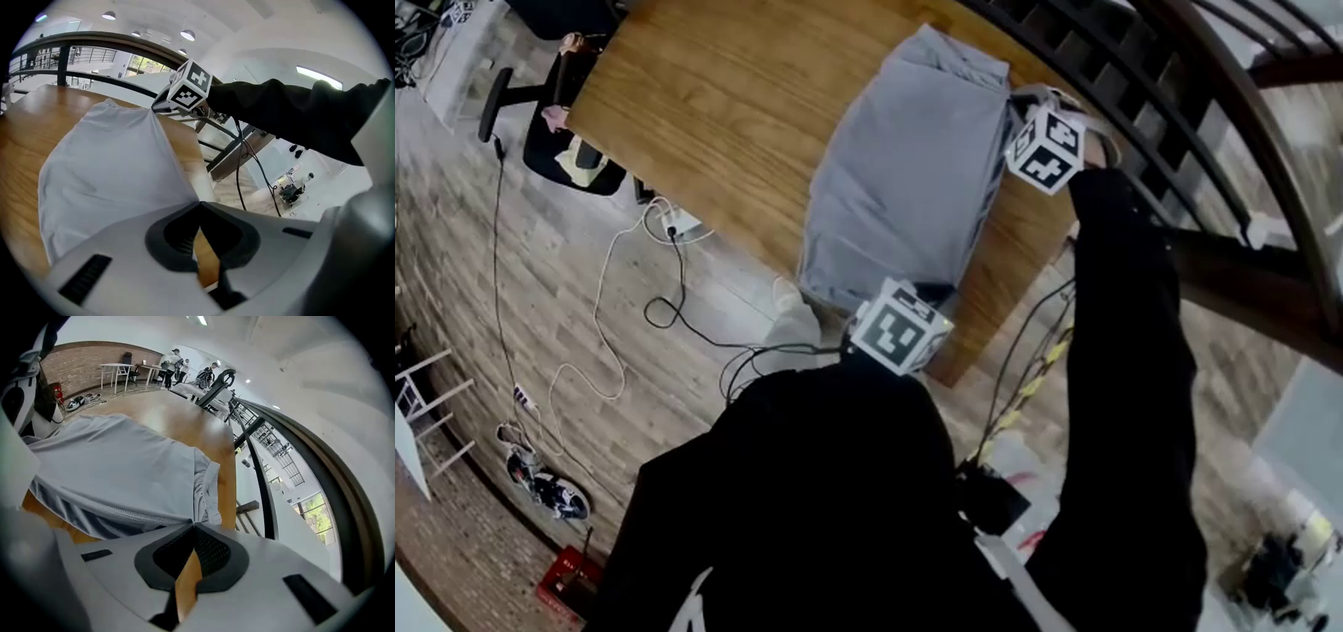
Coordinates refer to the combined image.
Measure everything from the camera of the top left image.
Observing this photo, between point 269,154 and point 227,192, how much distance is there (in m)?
1.817

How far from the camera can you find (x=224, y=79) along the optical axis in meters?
2.308

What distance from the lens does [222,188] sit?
4.960 feet

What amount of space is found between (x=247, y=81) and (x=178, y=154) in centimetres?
376.8

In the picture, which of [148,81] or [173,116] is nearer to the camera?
[148,81]

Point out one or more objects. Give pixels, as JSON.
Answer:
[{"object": "pants", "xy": [112, 167]}]

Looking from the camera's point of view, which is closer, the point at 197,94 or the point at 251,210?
the point at 197,94

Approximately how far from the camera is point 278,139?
2.095 meters

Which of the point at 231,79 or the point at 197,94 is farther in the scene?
the point at 231,79

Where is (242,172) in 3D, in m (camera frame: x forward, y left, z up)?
(2.387, -1.234, -0.414)

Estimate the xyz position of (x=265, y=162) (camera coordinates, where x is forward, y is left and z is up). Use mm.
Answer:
(2335, -1957, -149)

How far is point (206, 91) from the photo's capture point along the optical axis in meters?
0.170

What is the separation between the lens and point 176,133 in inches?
14.79

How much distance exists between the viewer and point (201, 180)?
27.4 centimetres

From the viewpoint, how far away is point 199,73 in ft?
0.495

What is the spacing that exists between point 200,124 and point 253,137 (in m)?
1.496

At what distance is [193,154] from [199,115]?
0.139 m

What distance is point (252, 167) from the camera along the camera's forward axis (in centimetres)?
263.3
